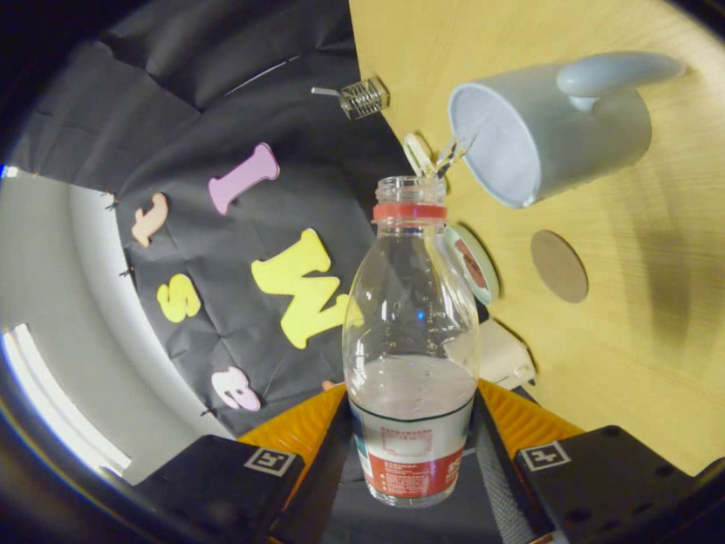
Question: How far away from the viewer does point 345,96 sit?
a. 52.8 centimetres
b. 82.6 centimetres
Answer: a. 52.8 centimetres

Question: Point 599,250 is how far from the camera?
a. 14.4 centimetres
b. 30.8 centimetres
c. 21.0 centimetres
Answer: c. 21.0 centimetres

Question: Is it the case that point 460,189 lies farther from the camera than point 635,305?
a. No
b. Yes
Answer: b. Yes

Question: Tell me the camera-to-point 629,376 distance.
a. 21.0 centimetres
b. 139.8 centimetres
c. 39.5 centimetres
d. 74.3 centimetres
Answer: a. 21.0 centimetres

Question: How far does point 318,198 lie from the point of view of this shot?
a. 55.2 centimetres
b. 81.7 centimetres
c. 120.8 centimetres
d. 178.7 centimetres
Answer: b. 81.7 centimetres

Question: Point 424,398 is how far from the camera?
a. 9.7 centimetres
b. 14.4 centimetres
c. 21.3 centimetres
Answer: a. 9.7 centimetres

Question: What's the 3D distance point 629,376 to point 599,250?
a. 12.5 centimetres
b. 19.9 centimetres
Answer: b. 19.9 centimetres

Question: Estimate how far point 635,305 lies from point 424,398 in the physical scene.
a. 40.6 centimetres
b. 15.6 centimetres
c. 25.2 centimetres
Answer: c. 25.2 centimetres

